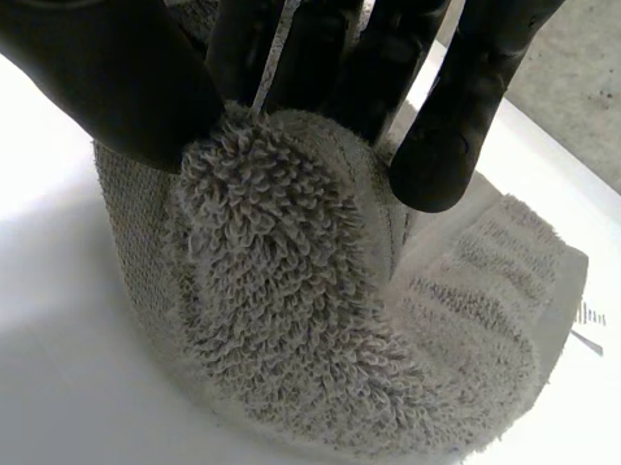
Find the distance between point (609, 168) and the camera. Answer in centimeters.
66.1
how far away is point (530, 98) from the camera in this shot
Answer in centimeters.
69.1
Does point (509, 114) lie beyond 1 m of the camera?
no
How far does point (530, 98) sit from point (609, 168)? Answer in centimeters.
13.0
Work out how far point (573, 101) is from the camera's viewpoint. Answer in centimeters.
66.5
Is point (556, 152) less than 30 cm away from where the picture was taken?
no
